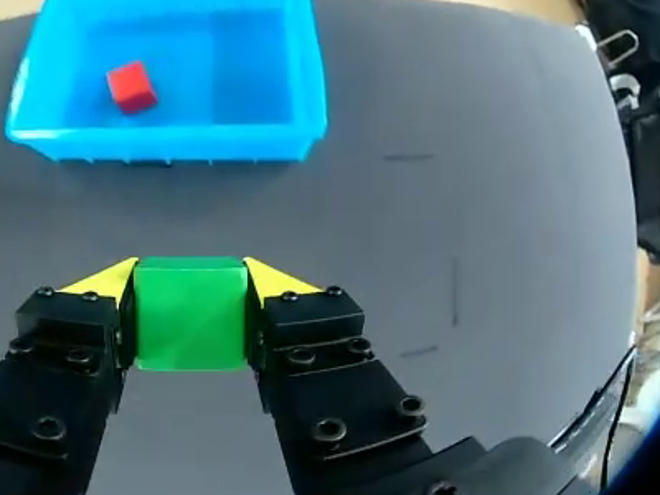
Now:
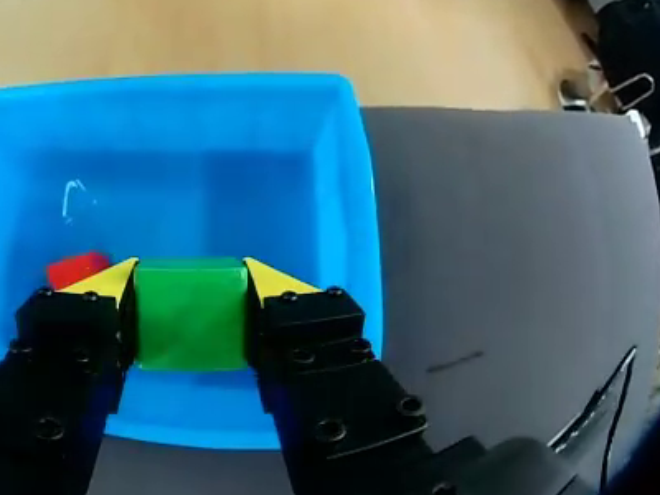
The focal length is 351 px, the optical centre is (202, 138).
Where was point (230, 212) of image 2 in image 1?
[231, 48]
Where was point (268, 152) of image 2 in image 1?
[255, 13]
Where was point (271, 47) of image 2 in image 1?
out of view
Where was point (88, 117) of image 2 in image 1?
out of view
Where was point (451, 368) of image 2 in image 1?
[406, 167]
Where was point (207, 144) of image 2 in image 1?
[214, 7]
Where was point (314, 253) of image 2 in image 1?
[289, 71]
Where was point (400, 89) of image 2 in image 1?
hidden
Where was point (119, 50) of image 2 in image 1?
out of view
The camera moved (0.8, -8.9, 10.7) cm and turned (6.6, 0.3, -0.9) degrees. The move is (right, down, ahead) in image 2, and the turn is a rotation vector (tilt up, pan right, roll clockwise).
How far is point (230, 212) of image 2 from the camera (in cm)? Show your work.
In image 1: (231, 48)
Lens distortion: small
Without the rotation = (231, 48) rotated by (-6.6, -0.3, 0.9) degrees = (230, 90)
Parallax in y = 90 - 212 = -122 px
Pixels from centre = 90 - 138 = -48 px
Depth = (focal length · move down - pixels from centre · move ahead) / parallax = (351 · (-8.9) - (-48) · 10.7) / (-122) = (-3123.9 - (-513.6)) / (-122) = -2610.3 / (-122) = 21.4 cm
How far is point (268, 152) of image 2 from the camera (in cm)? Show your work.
In image 1: (255, 13)
Lens distortion: too large to triangulate
Depth by eye ≈ 21.9 cm
